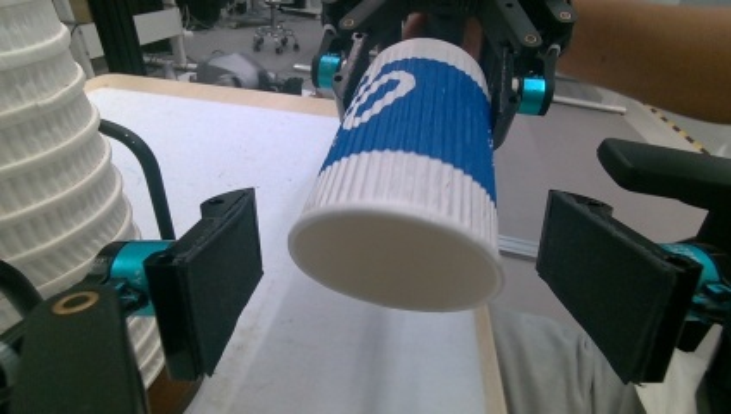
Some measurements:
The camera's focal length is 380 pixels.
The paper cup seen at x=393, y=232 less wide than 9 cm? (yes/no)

yes

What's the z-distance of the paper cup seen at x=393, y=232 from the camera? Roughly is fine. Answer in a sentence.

The image puts the paper cup seen at x=393, y=232 at a depth of 10 cm.

